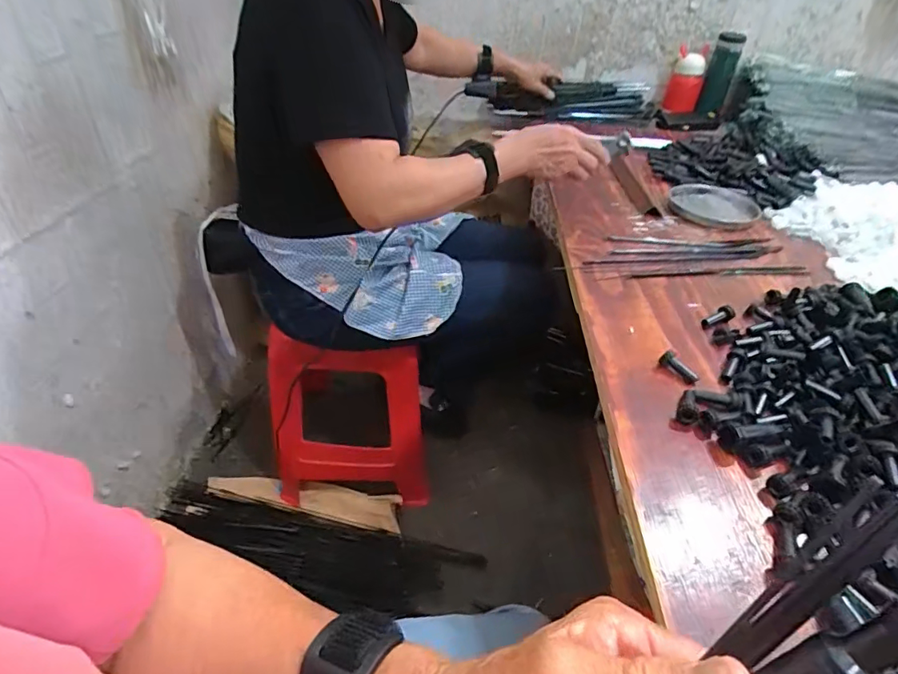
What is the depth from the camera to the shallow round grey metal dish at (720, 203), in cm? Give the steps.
Edges: (667, 199), (761, 214)
Physical size parallel to the image plane ~ 15.5 cm
Apparent size = sqrt((761 - 667)**2 + (214 - 199)**2) = 95 px
Focal length ~ 500 px
Depth = focal length * physical size / apparent size = 500 * 15.5 / 95 = 81.6 cm
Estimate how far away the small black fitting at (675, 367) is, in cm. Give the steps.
Edges: (661, 354), (692, 385)
Physical size parallel to the image plane ~ 4.3 cm
Apparent size = sqrt((692 - 661)**2 + (385 - 354)**2) = 44 px
Depth = focal length * physical size / apparent size = 500 * 4.3 / 44 = 48.9 cm
